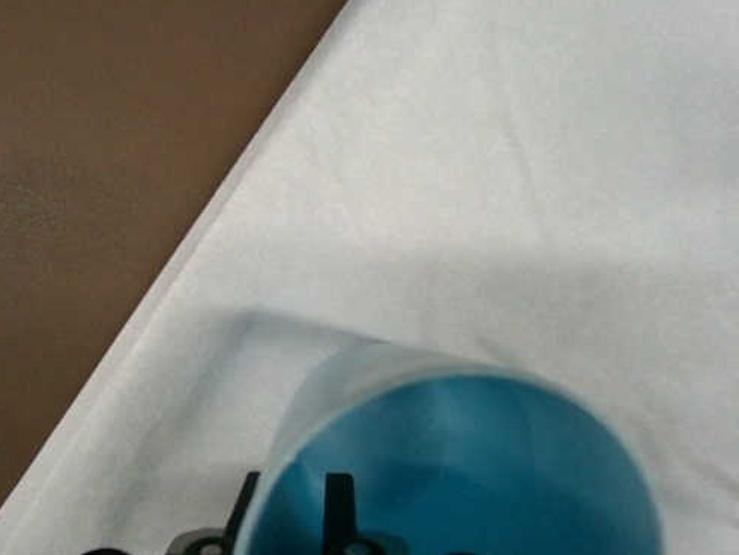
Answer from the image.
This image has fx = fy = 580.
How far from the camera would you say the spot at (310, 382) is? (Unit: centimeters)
17.3
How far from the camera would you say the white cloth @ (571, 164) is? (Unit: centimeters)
18.7
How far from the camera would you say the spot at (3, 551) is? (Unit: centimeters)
16.4
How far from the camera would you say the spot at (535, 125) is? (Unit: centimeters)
18.4
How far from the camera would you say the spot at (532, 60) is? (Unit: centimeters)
18.2
